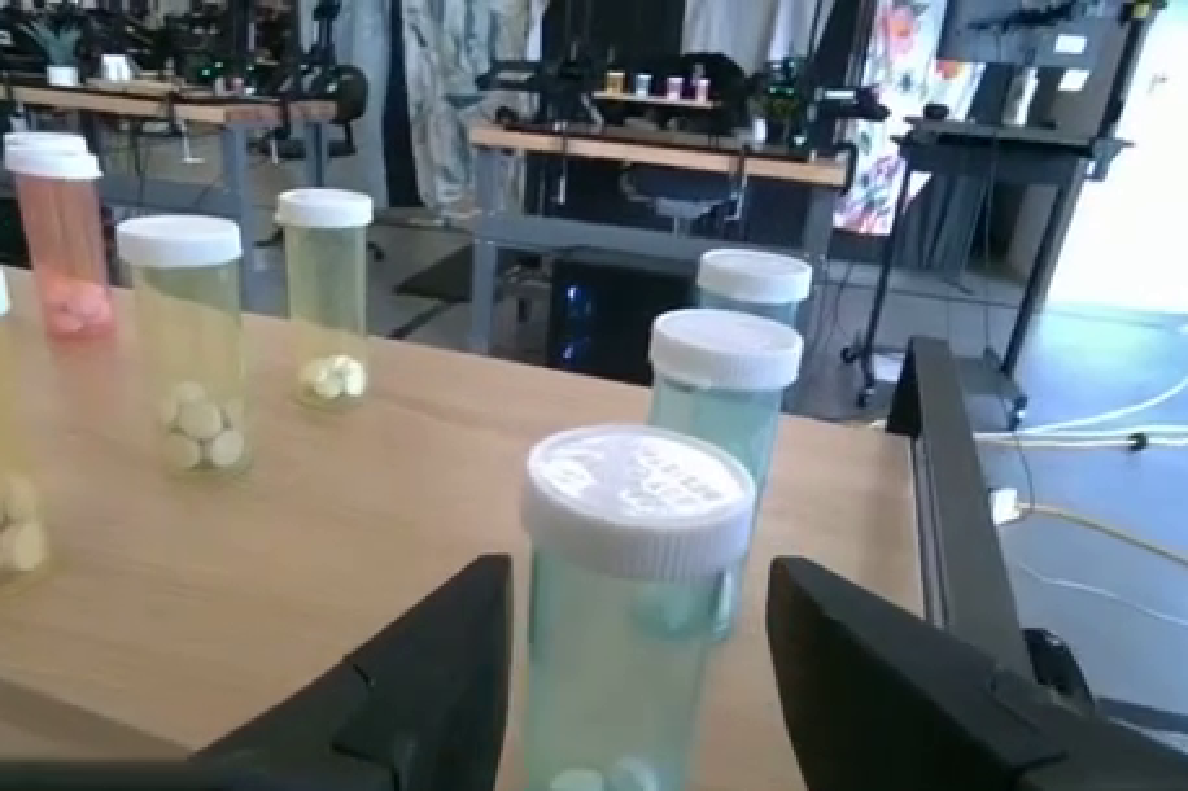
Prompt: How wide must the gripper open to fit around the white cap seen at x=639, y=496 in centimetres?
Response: 2.5 centimetres

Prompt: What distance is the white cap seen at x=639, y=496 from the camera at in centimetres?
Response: 9.3 centimetres

